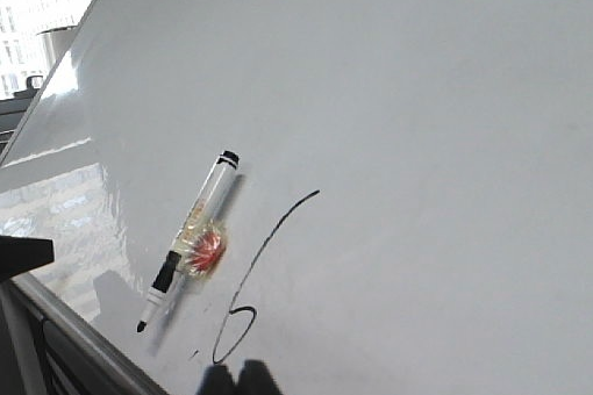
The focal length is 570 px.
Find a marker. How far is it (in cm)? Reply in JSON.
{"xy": [215, 188], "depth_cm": 39.5}
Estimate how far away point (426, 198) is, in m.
0.28
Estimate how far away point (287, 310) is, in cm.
32.0
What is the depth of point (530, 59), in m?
0.27
